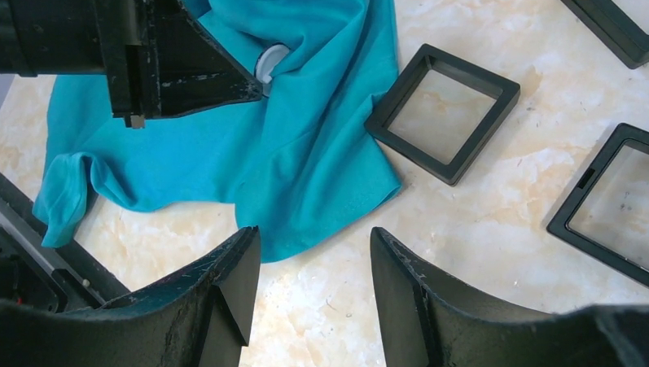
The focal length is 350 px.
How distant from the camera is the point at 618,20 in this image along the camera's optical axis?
0.190 meters

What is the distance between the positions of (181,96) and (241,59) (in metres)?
0.091

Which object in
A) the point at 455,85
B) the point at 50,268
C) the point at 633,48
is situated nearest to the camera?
the point at 633,48

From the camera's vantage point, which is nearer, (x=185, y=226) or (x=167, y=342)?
(x=167, y=342)

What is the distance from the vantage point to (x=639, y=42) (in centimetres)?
18.4

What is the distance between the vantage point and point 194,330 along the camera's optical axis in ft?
0.236

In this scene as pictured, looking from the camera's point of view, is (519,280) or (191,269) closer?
(191,269)

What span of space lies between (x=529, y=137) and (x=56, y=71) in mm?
269

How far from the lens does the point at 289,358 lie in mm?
251

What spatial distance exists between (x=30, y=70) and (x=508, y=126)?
0.269m

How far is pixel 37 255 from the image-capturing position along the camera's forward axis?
0.407 m

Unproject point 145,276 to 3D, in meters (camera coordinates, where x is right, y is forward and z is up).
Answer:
(-0.170, 0.329, -0.088)

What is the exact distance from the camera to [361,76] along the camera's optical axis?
0.259 m

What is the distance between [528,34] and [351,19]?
0.390ft

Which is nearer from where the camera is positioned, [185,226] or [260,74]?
[260,74]

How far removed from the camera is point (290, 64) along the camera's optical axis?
26.5 cm

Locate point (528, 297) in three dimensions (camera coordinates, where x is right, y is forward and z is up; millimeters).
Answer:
(115, 197, -64)

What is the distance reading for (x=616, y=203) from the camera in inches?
7.40

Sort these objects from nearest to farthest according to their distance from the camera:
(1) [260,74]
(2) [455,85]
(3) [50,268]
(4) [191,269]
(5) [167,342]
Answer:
1. (5) [167,342]
2. (4) [191,269]
3. (2) [455,85]
4. (1) [260,74]
5. (3) [50,268]

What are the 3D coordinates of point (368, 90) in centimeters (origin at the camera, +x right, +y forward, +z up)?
(3.2, 25.4, 6.7)

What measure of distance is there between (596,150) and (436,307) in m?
0.188

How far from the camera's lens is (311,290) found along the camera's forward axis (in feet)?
0.834

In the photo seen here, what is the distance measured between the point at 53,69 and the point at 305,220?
0.557 ft
